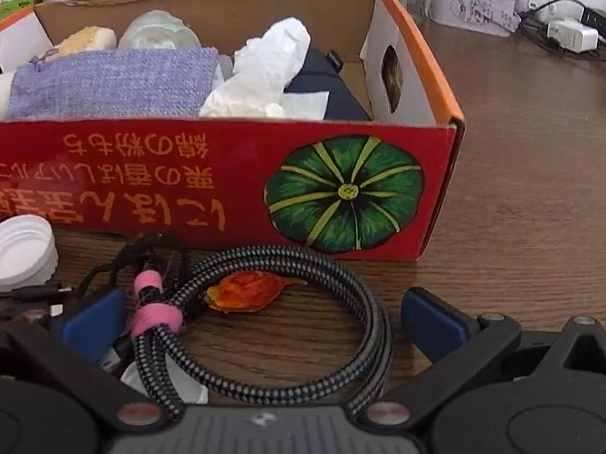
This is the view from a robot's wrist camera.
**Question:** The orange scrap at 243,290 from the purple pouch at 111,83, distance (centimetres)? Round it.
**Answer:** 13 cm

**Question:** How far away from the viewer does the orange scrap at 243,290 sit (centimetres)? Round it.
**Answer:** 16 cm

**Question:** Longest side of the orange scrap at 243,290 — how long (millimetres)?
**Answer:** 31 mm

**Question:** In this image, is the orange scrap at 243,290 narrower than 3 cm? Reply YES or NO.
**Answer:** YES

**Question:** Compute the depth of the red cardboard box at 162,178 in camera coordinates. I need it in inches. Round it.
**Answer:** 6 in

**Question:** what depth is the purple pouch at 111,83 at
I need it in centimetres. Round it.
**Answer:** 21 cm

